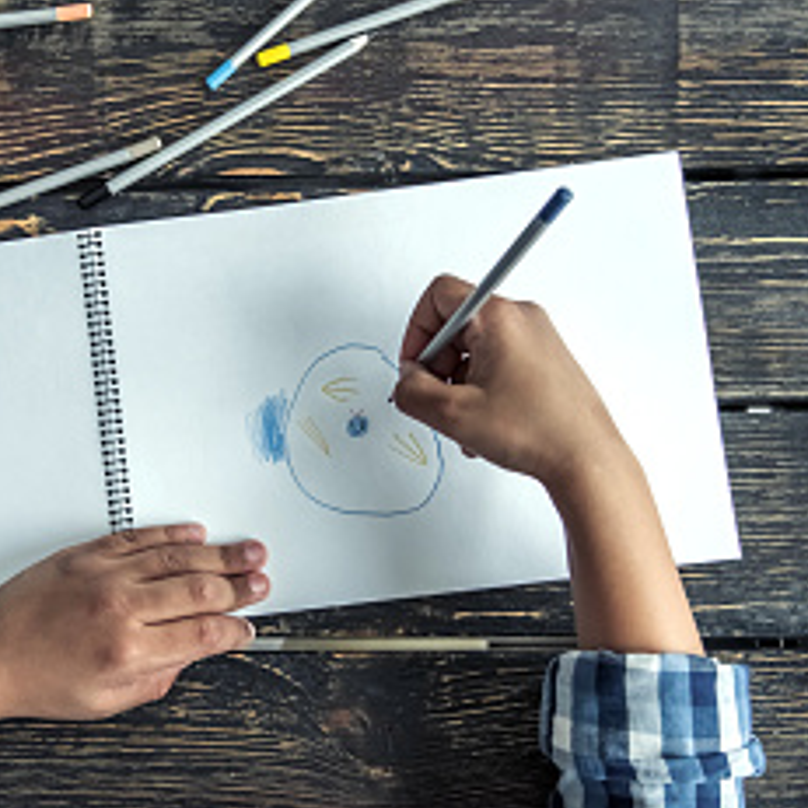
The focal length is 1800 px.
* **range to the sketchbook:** 92 cm.
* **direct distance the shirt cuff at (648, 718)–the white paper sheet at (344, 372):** 22 cm.
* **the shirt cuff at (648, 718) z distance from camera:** 84 cm.
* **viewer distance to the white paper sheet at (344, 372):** 91 cm.
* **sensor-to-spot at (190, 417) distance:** 91 cm.
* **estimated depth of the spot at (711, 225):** 92 cm.
